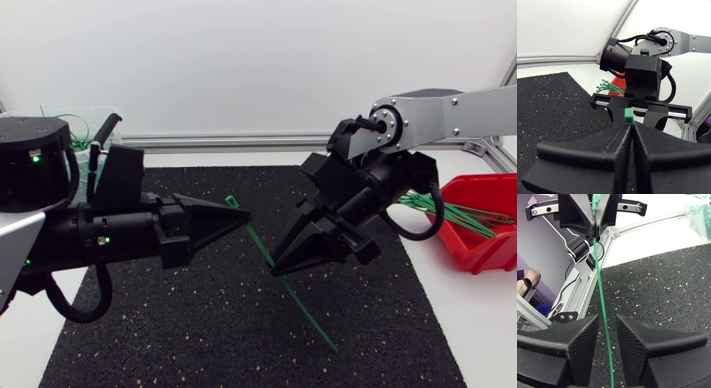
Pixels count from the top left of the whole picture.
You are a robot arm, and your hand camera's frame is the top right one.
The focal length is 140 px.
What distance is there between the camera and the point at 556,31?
0.53 metres

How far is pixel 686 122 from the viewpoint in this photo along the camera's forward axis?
0.19 meters

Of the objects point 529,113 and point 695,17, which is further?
point 695,17

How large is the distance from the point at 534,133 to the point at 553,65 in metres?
0.41

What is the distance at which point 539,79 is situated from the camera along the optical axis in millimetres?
443

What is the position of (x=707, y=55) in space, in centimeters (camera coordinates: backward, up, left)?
(-58.3, 22.5, -50.6)

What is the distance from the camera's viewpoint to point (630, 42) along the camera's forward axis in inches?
31.57

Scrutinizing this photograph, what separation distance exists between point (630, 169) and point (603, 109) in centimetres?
24.2

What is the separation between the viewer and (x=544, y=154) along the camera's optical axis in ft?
0.14

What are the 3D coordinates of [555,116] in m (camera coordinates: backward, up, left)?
(-0.362, -0.058, 0.169)

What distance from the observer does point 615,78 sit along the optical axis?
0.55 meters

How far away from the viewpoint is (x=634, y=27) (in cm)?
76.4

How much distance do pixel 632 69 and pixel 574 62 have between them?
2.023 feet

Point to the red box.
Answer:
(618, 83)

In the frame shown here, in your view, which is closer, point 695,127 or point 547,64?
point 547,64

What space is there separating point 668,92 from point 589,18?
0.61 m

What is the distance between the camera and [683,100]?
71.4 cm

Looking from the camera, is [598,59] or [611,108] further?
[598,59]
